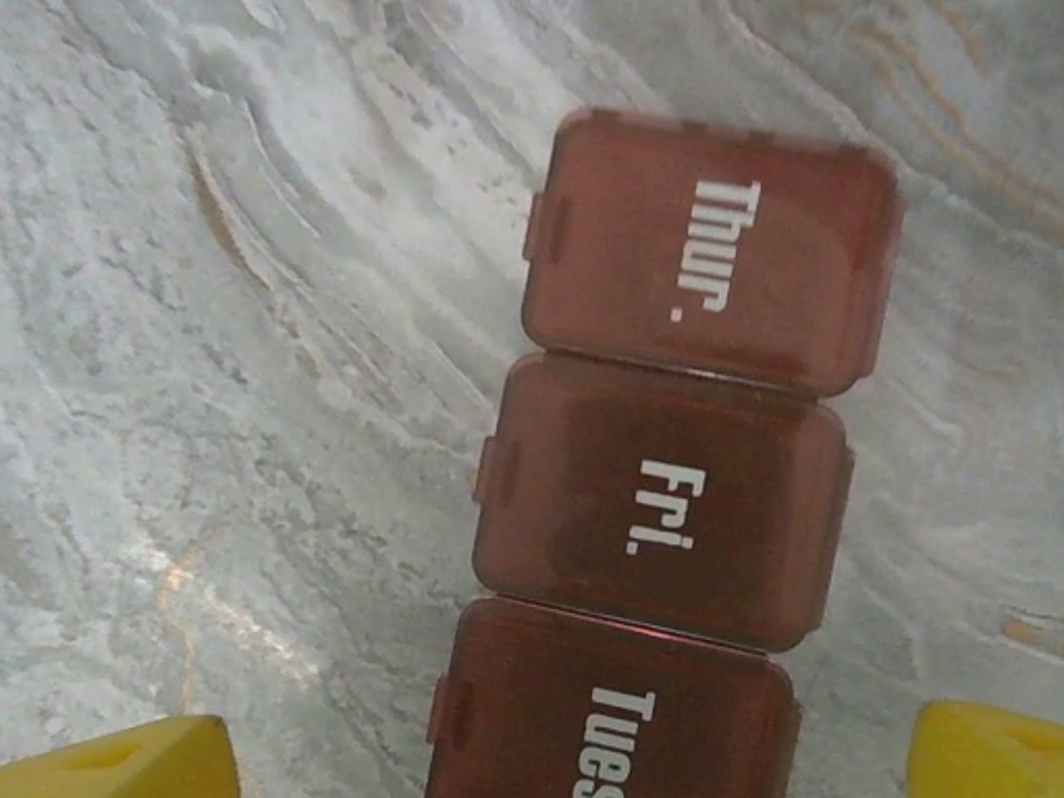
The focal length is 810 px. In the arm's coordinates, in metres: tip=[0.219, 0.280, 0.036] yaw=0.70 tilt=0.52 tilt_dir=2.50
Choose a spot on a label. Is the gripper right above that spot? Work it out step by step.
Label: pixel (724, 210)
Spot straight below the gripper: (575, 743)
Offset right in the picture: about 0.019 m
Offset up in the picture: about 0.060 m
Picture right, in the arm's axes = (cos(yaw), sin(yaw)) = (cos(0.70), sin(0.70)) = (0.765, 0.644)
Picture up, in the arm's axes = (-sin(yaw), cos(yaw)) = (-0.644, 0.765)
Move = offset right * picture right + offset up * picture up = 0.019 * (0.765, 0.644) + 0.060 * (-0.644, 0.765) = (-0.024, 0.058) m
New position = tip + move = (0.219, 0.280) + (-0.024, 0.058) = (0.195, 0.338) m
Length of the move = sqrt((-0.024)^2 + 0.058^2) = 0.063 m
Lined up (within 0.02 m)? 0.063 >= 0.02, so no
